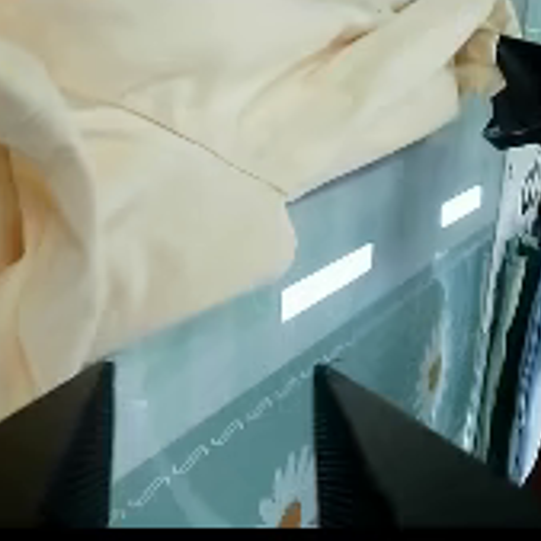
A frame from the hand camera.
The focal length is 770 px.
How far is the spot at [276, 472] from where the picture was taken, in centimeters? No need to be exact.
~50 cm
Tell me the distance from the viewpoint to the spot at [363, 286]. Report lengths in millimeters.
~569 mm
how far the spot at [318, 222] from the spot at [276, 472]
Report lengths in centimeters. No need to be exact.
~16 cm
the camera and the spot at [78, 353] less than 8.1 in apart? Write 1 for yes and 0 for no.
0
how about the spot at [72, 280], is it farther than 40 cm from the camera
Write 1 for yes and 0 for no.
0
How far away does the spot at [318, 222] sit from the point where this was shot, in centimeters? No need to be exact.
~48 cm
